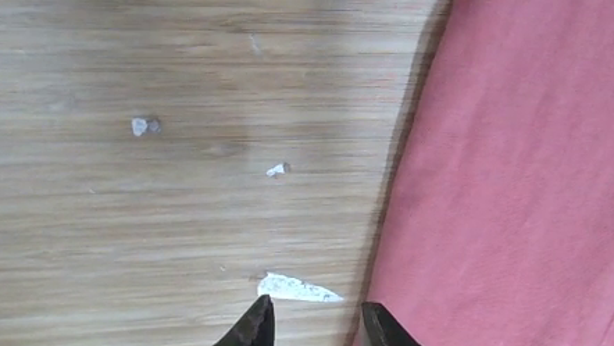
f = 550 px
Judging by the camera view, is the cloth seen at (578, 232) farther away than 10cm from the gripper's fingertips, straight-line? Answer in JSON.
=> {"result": true}
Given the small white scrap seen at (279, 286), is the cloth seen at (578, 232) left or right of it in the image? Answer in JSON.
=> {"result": "right"}
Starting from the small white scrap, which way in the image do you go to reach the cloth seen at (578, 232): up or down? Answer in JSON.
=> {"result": "up"}
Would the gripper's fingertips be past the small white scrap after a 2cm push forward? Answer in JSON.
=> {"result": false}
